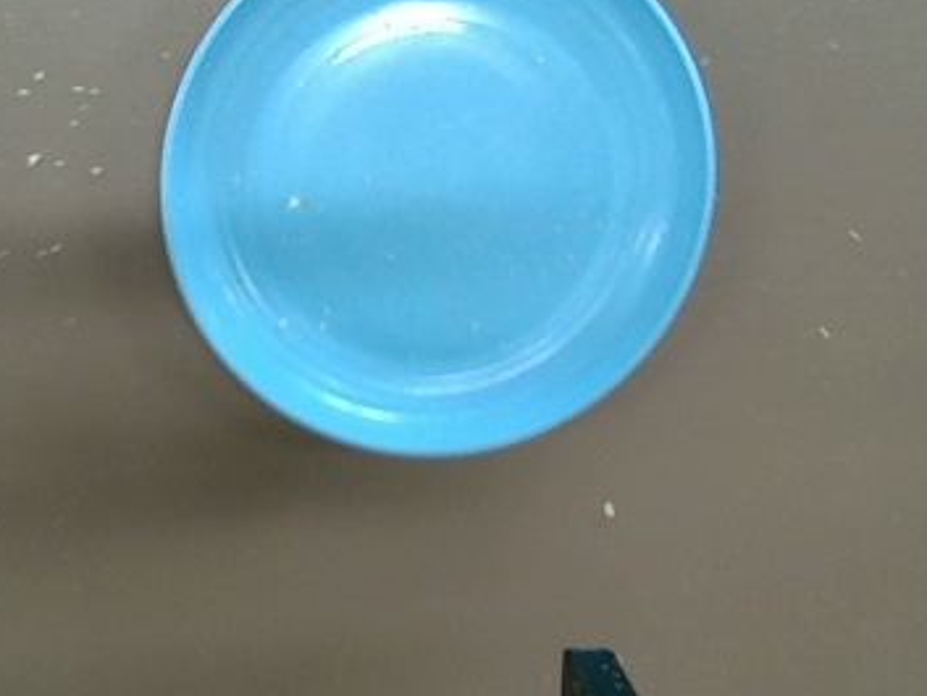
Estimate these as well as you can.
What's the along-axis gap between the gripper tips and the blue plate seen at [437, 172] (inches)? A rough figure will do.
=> For the fingertips to be even with the blue plate seen at [437, 172], the arm must advance 9 in.
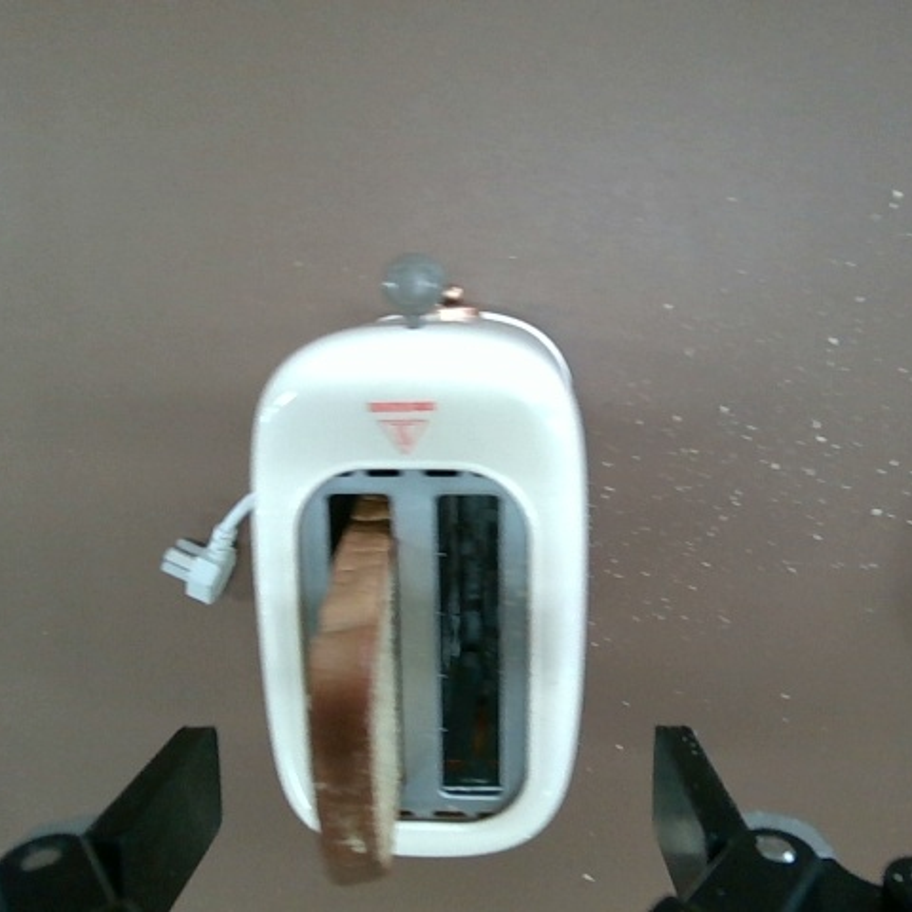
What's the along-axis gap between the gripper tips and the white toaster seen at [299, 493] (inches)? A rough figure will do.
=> For the fingertips to be even with the white toaster seen at [299, 493], the arm must advance 4 in.
